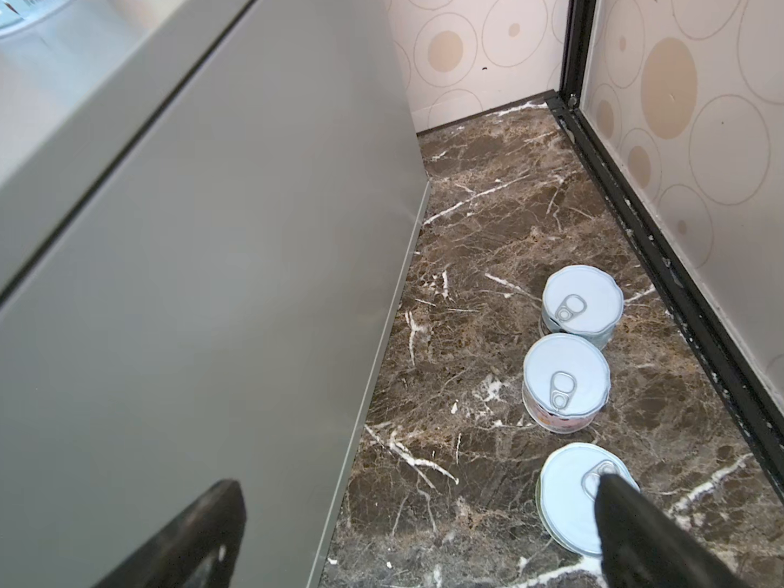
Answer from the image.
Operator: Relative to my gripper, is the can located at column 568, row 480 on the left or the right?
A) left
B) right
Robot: B) right
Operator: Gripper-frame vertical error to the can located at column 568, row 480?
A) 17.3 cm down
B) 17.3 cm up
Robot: A) 17.3 cm down
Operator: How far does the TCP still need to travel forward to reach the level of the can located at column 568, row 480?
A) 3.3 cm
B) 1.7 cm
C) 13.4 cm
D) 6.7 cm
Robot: C) 13.4 cm
